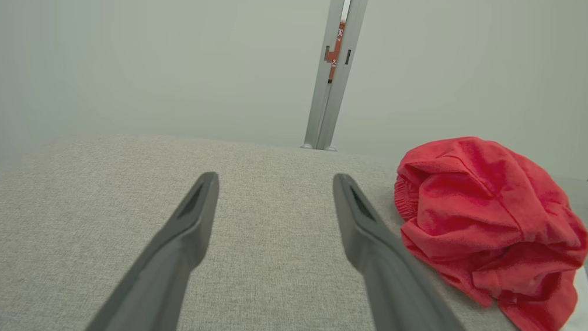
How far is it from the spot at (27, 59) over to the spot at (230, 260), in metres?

0.772 metres.

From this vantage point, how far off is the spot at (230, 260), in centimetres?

24.2 centimetres.

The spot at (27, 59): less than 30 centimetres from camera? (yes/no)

No.

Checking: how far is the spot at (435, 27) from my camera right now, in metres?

0.703 metres.

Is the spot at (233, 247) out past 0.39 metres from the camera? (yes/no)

No.

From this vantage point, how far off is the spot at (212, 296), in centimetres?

21.0 centimetres.

